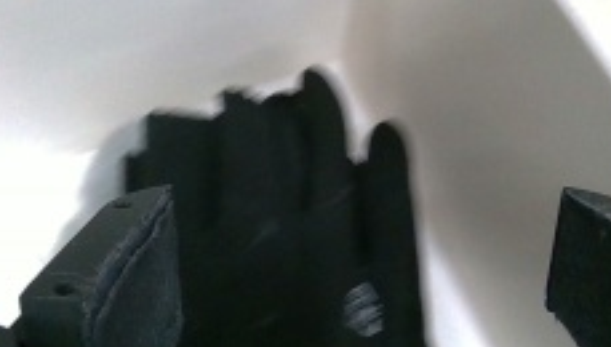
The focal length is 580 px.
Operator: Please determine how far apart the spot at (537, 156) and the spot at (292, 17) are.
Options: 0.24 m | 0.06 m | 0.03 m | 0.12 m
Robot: 0.12 m
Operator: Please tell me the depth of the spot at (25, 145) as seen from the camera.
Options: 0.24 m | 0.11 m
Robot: 0.24 m
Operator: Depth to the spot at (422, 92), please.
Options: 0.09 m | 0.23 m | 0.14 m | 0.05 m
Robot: 0.23 m
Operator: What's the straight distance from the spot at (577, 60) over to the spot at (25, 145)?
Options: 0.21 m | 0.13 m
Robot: 0.21 m
